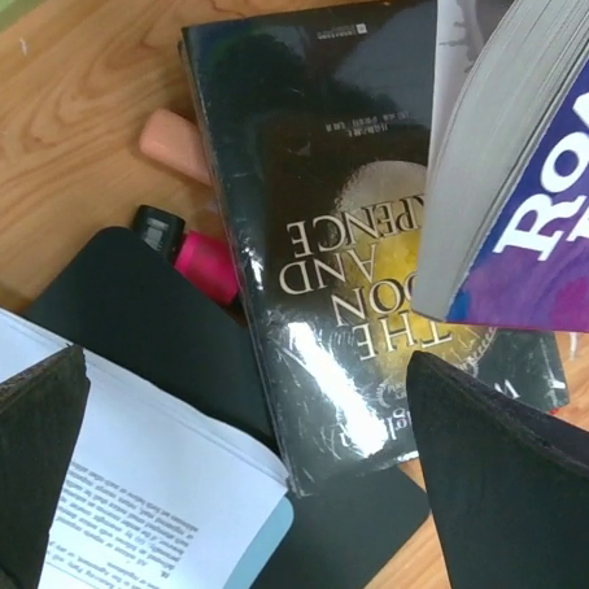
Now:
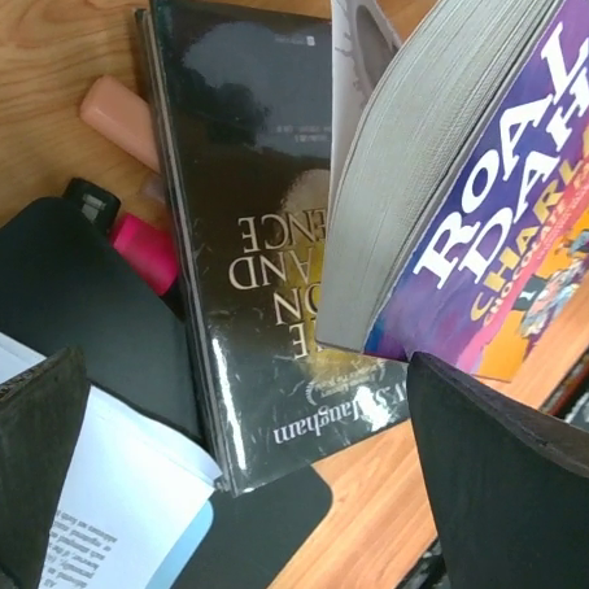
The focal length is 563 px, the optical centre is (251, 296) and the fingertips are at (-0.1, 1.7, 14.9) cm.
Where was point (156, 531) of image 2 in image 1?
[234, 524]
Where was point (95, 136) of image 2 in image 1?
[157, 165]
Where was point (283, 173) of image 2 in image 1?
[336, 171]
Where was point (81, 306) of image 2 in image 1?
[147, 320]
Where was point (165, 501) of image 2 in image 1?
[240, 496]
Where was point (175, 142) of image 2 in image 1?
[217, 159]
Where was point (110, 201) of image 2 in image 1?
[174, 222]
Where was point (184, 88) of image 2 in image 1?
[222, 107]
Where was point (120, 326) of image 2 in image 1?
[183, 336]
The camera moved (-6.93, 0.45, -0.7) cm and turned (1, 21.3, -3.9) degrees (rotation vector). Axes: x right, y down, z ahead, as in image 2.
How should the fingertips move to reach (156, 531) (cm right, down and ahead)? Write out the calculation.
Match in image 1: (234, 524)
Lens distortion: small
Without the rotation = (234, 524) rotated by (-1, -21.3, 3.9) degrees = (-8, 548)
Disparity in x = -8 - 156 = -164 px
Pixels from centre = -8 - 251 = -259 px
Depth = (focal length * move right - pixels from centre * move ahead) / disparity = (563 * (-6.93) - (-259) * (-0.7)) / (-164) = (-3901.59 - 181.3) / (-164) = -4082.89 / (-164) = 24.9 cm
Right of the camera = (x - centre x) * depth / focal length = (156 - 251) * 24.9 / 563 = -4.2 cm
Down from the camera = (y - centre y) * depth / focal length = (531 - 296) * 24.9 / 563 = 10.4 cm
From the fingertips = (right, down, depth) - fingertips = (-4.2, 10.4, 24.9) - (-0.1, 1.7, 14.9) = (-4.1, 8.7, 10.0) cm
Would closing now pinch that exact spot? no
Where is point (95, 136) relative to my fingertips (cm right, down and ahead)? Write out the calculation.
Match in image 1: (157, 165)
Lens distortion: small
Without the rotation = (157, 165) rotated by (-1, -21.3, 3.9) degrees = (-72, 143)
Disparity in x = -72 - 95 = -167 px
Pixels from centre = -72 - 251 = -323 px
Depth = (focal length * move right - pixels from centre * move ahead) / disparity = (563 * (-6.93) - (-323) * (-0.7)) / (-167) = (-3901.59 - 226.1) / (-167) = -4127.69 / (-167) = 24.7 cm
Right of the camera = (x - centre x) * depth / focal length = (95 - 251) * 24.7 / 563 = -6.8 cm
Down from the camera = (y - centre y) * depth / focal length = (136 - 296) * 24.7 / 563 = -7.0 cm
From the fingertips = (right, down, depth) - fingertips = (-6.8, -7.0, 24.7) - (-0.1, 1.7, 14.9) = (-6.7, -8.7, 9.8) cm
Would closing now pinch that exact spot? no
